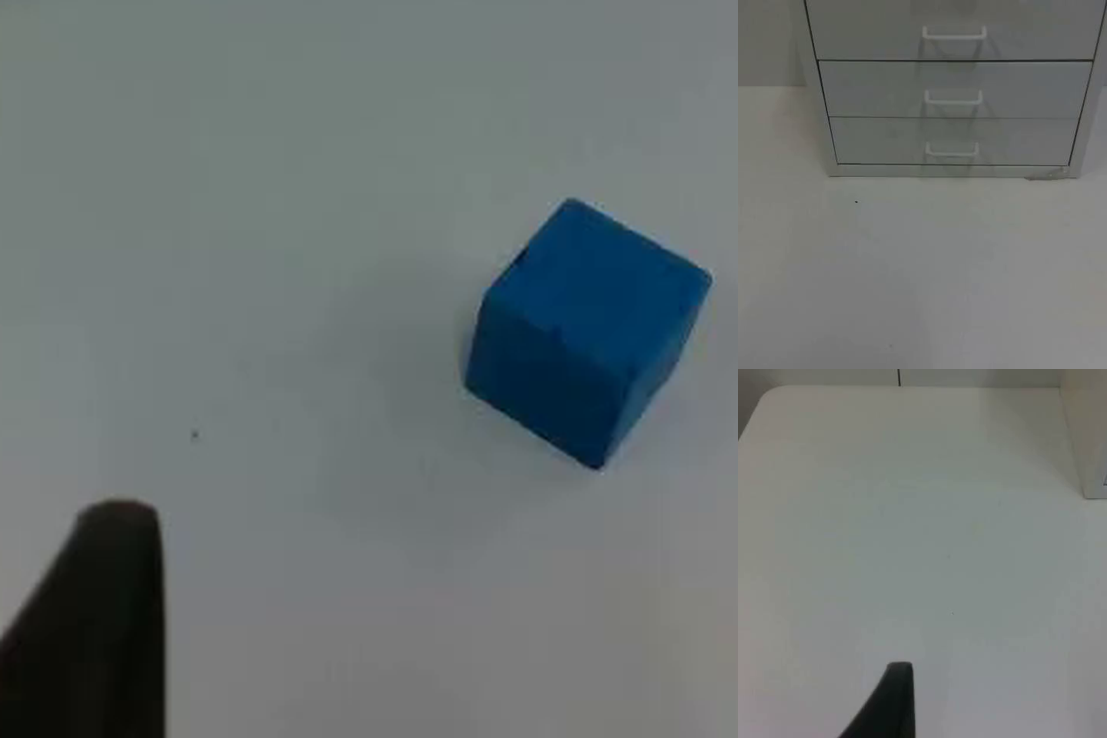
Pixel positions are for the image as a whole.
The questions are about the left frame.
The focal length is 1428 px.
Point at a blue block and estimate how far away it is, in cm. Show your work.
Position in the image: (586, 327)
Edges: (520, 421), (640, 235)
Apparent size = √((640 - 520)² + (421 - 235)²) = 221 px
True size ≈ 6.8 cm
Distance from the camera = focal length × true size / apparent size = 1428 × 6.8 / 221 = 43.9 cm
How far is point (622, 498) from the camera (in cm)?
42.7
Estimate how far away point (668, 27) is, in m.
0.561
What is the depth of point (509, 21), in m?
0.562
